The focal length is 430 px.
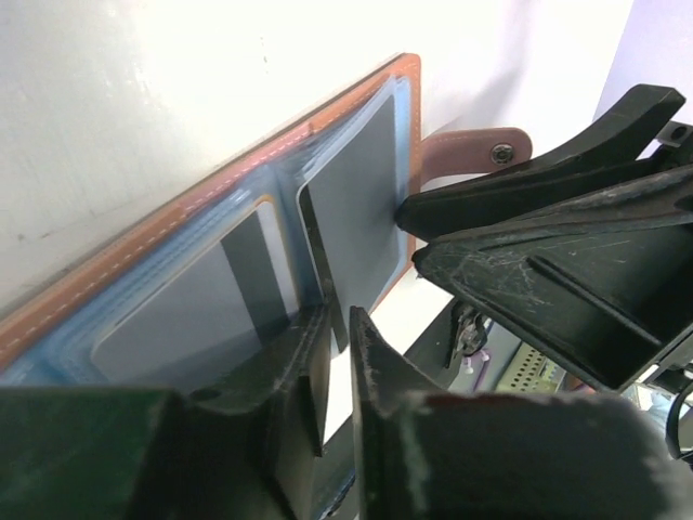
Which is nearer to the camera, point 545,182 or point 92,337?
point 92,337

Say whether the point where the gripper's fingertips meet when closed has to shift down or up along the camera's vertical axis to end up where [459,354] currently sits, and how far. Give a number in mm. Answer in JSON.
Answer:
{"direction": "down", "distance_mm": 67}

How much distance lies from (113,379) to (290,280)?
0.185ft

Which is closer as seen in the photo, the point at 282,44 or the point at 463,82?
the point at 282,44

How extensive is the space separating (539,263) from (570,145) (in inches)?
2.85

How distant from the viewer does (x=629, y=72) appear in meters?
0.498

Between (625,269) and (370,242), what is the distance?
3.42 inches

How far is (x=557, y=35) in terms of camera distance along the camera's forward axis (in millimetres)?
275

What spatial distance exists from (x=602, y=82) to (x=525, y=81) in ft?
0.932

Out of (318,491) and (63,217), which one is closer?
(63,217)

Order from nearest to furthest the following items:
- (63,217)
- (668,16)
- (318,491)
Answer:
(63,217) < (318,491) < (668,16)

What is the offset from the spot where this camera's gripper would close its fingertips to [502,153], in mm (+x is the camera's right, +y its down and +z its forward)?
(69, -63, 30)

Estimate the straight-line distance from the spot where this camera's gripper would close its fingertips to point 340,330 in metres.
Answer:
0.018

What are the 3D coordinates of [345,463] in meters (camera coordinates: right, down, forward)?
(-0.001, 0.026, 0.055)

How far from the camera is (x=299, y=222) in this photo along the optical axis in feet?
0.396

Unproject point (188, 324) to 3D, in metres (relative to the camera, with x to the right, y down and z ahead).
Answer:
(-0.040, 0.015, 0.103)

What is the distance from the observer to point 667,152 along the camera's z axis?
168 mm

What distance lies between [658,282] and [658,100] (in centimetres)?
7.9

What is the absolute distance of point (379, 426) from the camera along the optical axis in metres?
0.032

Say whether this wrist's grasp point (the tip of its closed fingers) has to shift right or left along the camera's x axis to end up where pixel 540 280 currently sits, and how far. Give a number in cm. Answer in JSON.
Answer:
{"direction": "right", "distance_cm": 6.7}

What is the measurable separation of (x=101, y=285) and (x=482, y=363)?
483 millimetres

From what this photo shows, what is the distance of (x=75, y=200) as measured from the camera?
0.079 m

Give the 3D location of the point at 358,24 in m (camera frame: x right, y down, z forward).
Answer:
(0.002, -0.070, 0.123)

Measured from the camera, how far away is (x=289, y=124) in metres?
0.116

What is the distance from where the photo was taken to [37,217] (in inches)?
2.94

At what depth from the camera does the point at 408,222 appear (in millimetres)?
176

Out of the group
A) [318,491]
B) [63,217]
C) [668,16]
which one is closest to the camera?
[63,217]
